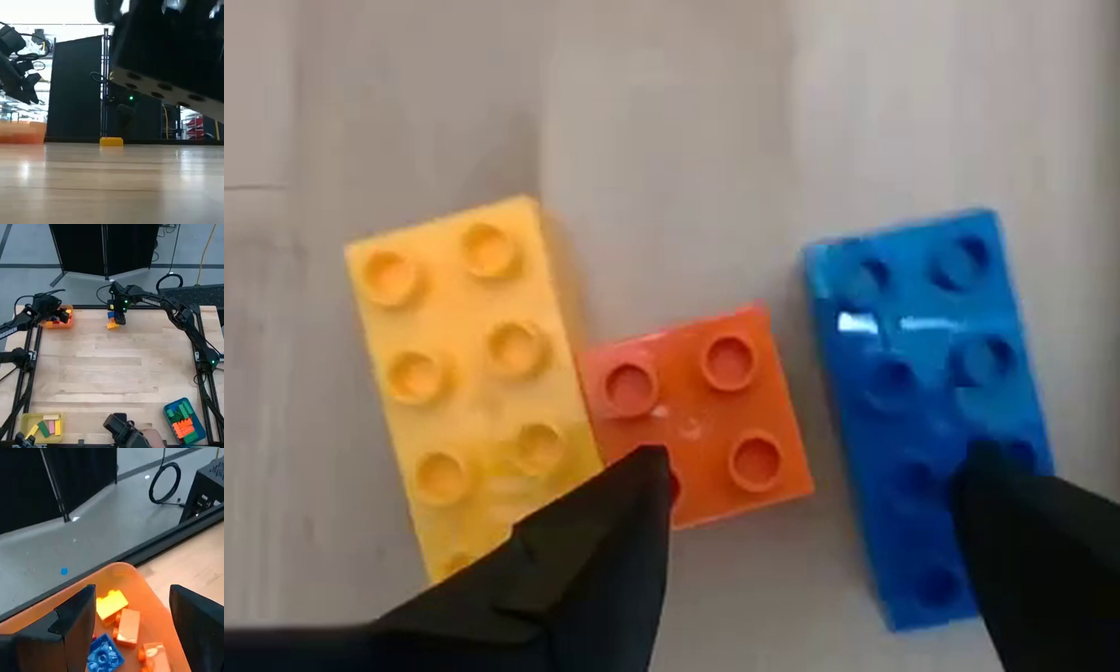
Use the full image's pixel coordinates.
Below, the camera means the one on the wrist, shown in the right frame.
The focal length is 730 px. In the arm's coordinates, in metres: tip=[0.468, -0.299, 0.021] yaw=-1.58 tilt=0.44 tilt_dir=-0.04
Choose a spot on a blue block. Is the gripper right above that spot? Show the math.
Blue block: pixel (934, 405)
Going straight down, the gripper lands at: (807, 469)
Gap right in the picture ≈ 0.018 m
Gap up in the picture ≈ 0.009 m
Picture right, in the arm's axes = (cos(yaw), sin(yaw)) = (cos(-1.58), sin(-1.58)) = (-0.009, -1.000)
Picture up, in the arm's axes = (-sin(yaw), cos(yaw)) = (1.000, -0.009)
Move = gap right * picture right + gap up * picture up = 0.018 * (-0.009, -1.000) + 0.009 * (1.000, -0.009) = (0.009, -0.018) m
New position = tip + move = (0.468, -0.299) + (0.009, -0.018) = (0.477, -0.317) m
Distance to move = sqrt(0.009^2 + (-0.018)^2) = 0.02012 m
Lined up (within 0.02 m)? 0.02012 >= 0.02, so no
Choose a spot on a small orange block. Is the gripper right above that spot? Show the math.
Small orange block: pixel (698, 415)
Going straight down, the gripper lands at: (807, 469)
Gap right in the picture ≈ -0.016 m
Gap up in the picture ≈ 0.008 m
Picture right, in the arm's axes = (cos(yaw), sin(yaw)) = (cos(-1.58), sin(-1.58)) = (-0.009, -1.000)
Picture up, in the arm's axes = (-sin(yaw), cos(yaw)) = (1.000, -0.009)
Move = gap right * picture right + gap up * picture up = -0.016 * (-0.009, -1.000) + 0.008 * (1.000, -0.009) = (0.008, 0.016) m
New position = tip + move = (0.468, -0.299) + (0.008, 0.016) = (0.476, -0.283) m
Distance to move = sqrt(0.008^2 + 0.016^2) = 0.018 m
Lined up (within 0.02 m)? 0.018 < 0.02, so yes
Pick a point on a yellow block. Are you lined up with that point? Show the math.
Yellow block: pixel (461, 372)
Going straight down, the gripper lands at: (807, 469)
Gap right in the picture ≈ -0.051 m
Gap up in the picture ≈ 0.015 m
Picture right, in the arm's axes = (cos(yaw), sin(yaw)) = (cos(-1.58), sin(-1.58)) = (-0.009, -1.000)
Picture up, in the arm's axes = (-sin(yaw), cos(yaw)) = (1.000, -0.009)
Move = gap right * picture right + gap up * picture up = -0.051 * (-0.009, -1.000) + 0.015 * (1.000, -0.009) = (0.015, 0.051) m
New position = tip + move = (0.468, -0.299) + (0.015, 0.051) = (0.483, -0.248) m
Distance to move = sqrt(0.015^2 + 0.051^2) = 0.053 m
Lined up (within 0.02 m)? 0.053 >= 0.02, so no
